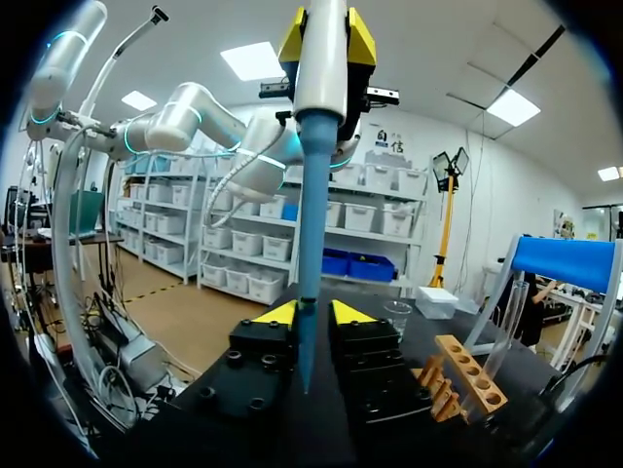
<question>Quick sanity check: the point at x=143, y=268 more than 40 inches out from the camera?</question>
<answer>Yes</answer>
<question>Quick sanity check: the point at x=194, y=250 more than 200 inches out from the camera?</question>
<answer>No</answer>
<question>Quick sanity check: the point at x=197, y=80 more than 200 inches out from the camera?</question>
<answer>No</answer>
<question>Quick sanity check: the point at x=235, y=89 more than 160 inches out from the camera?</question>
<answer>No</answer>
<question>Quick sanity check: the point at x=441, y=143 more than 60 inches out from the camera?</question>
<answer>Yes</answer>
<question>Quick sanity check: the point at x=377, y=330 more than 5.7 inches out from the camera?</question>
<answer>No</answer>
